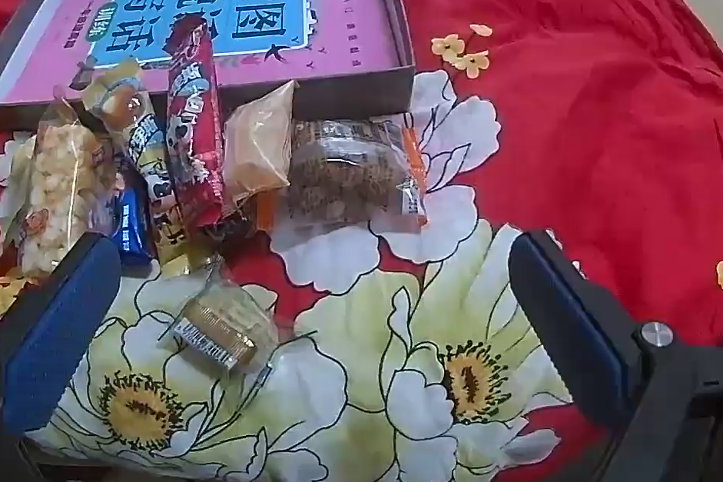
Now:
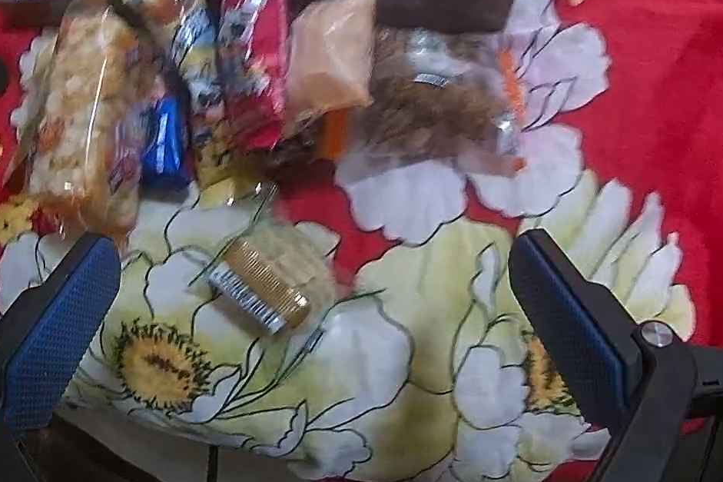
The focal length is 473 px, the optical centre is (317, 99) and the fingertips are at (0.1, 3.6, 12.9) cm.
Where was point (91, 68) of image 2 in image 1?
[66, 168]
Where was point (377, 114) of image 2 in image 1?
[298, 192]
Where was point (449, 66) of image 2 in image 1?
[354, 148]
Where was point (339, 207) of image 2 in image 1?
[276, 269]
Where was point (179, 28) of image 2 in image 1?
[133, 132]
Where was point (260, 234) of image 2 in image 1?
[212, 294]
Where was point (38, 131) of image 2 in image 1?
[26, 221]
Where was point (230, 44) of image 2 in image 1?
[176, 144]
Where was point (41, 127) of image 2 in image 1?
[28, 217]
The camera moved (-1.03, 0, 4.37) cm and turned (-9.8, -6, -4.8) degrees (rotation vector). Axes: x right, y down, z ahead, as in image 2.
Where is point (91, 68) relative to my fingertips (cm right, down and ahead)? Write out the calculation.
Match in image 1: (66, 168)
Lens distortion: too large to triangulate
Depth: about 16.2 cm
Right of the camera: about -8.4 cm
Down from the camera: about -1.1 cm
From the fingertips = (right, down, depth) - fingertips = (-8.4, -1.1, 16.2) - (0.1, 3.6, 12.9) = (-8.5, -4.7, 3.3) cm
Between the fingers? no
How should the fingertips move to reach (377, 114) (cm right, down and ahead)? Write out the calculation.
Match in image 1: (298, 192)
Lens distortion: small
Without the rotation = (298, 192) rotated by (9.8, 6, 4.8) degrees = (343, 110)
Shift in x = 343 - 377 = -34 px
Pixels from centre = 343 - 317 = 26 px
Depth = (focal length * move right - pixels from centre * move ahead) / shift = (473 * (-1.03) - 26 * 4.37) / (-34) = (-487.19 - 113.62) / (-34) = -600.81 / (-34) = 17.7 cm
Right of the camera = (x - centre x) * depth / focal length = (377 - 317) * 17.7 / 473 = 2.2 cm
Down from the camera = (y - centre y) * depth / focal length = (114 - 99) * 17.7 / 473 = 0.6 cm
From the fingertips = (right, down, depth) - fingertips = (2.2, 0.6, 17.7) - (0.1, 3.6, 12.9) = (2.1, -3.0, 4.8) cm
Between the fingers? no
